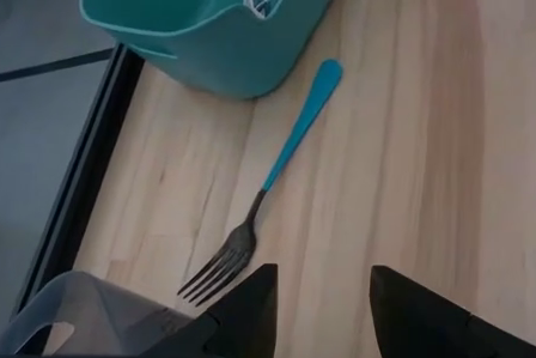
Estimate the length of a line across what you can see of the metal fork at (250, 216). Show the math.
True size ~ 16.8 cm
Endpoints: (196, 304), (341, 73)
Apparent size = sqrt((341 - 196)**2 + (304 - 73)**2) = 273 px
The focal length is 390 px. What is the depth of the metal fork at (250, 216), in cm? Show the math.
Distance from the camera = focal length * true size / apparent size = 390 * 16.8 / 273 = 24.0 cm
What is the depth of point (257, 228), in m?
0.233
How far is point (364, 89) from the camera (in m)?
0.235
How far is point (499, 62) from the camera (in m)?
0.205
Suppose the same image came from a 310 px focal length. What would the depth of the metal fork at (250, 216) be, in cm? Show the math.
Distance from the camera = focal length * true size / apparent size = 310 * 16.8 / 273 = 19.1 cm
